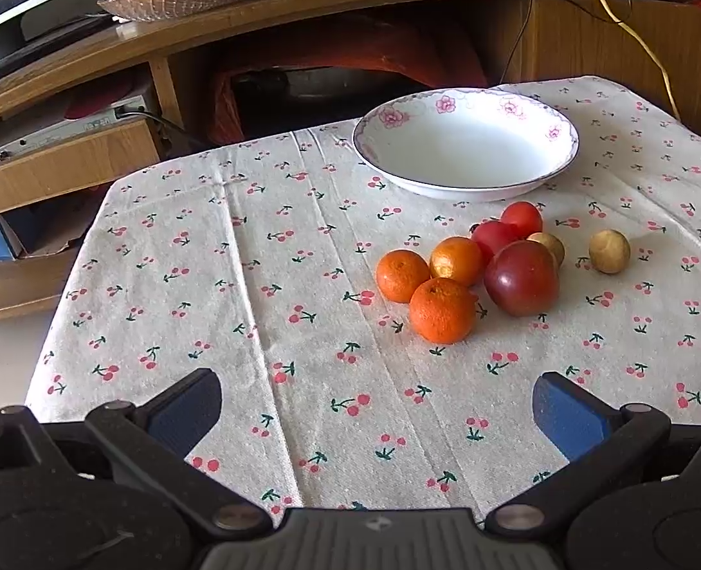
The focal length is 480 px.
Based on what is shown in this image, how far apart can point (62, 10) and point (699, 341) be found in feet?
3.060

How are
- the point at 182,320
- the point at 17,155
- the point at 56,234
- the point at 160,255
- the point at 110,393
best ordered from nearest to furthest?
1. the point at 110,393
2. the point at 182,320
3. the point at 160,255
4. the point at 17,155
5. the point at 56,234

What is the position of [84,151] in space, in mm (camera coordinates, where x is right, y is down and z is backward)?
(-279, -135, -430)

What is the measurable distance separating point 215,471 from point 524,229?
8.90 inches

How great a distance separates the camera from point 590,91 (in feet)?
1.485

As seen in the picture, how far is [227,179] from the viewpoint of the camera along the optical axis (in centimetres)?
40.3

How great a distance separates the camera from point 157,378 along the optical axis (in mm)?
248

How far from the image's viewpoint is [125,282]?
314 millimetres

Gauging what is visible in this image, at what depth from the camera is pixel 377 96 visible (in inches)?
21.65

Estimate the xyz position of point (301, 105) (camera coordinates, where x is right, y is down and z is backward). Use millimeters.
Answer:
(-62, -218, -554)

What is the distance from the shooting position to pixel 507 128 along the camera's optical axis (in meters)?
0.400

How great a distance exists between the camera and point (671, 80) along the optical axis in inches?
18.71

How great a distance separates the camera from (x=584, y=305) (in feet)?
0.837

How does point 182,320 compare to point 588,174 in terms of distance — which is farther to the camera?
point 588,174

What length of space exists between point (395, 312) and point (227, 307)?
0.335 feet

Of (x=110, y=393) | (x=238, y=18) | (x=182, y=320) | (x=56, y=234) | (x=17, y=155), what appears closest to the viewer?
(x=110, y=393)

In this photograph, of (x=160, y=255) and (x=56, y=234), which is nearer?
(x=160, y=255)

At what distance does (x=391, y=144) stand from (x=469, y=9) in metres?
0.425

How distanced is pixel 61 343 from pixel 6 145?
36.6 cm

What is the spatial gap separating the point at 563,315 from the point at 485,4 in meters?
0.526

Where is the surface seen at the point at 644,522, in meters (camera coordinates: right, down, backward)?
(0.039, 0.033, -0.050)

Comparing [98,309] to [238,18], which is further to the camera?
[238,18]

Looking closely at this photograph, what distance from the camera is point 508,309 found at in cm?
24.9
